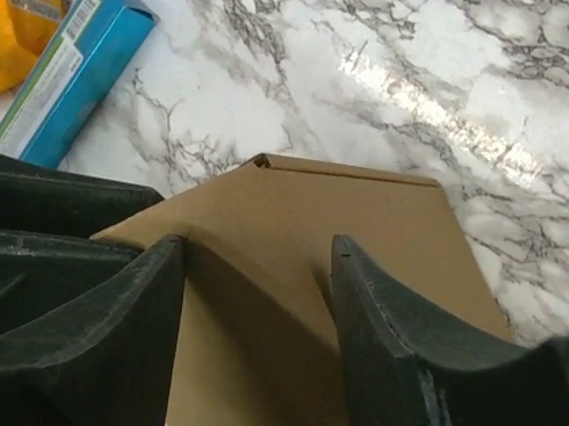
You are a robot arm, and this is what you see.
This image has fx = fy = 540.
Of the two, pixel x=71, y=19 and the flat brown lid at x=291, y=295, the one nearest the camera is the flat brown lid at x=291, y=295.
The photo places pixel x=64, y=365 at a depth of 2.6 inches.
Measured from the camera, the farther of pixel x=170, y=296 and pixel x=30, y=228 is pixel x=30, y=228.
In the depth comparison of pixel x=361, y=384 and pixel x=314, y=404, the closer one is pixel x=361, y=384.
